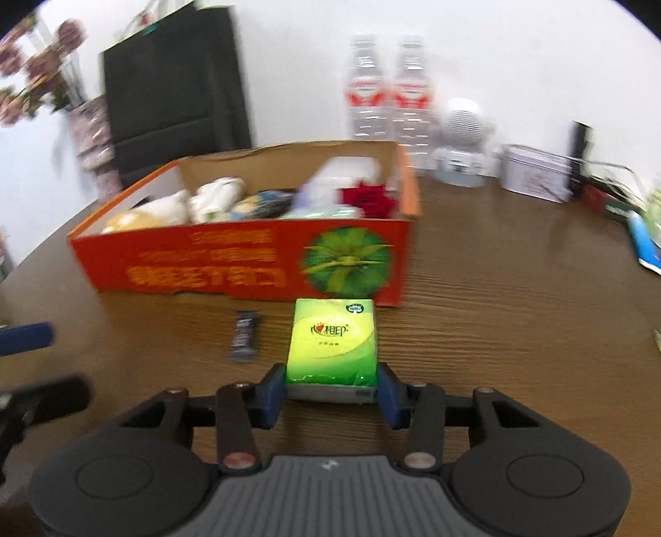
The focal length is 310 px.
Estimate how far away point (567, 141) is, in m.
0.370
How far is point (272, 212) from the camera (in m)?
0.333
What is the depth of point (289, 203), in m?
0.351
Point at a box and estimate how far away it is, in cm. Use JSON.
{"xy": [260, 260], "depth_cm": 20.6}
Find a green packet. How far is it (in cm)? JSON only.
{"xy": [334, 334], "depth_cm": 15.6}
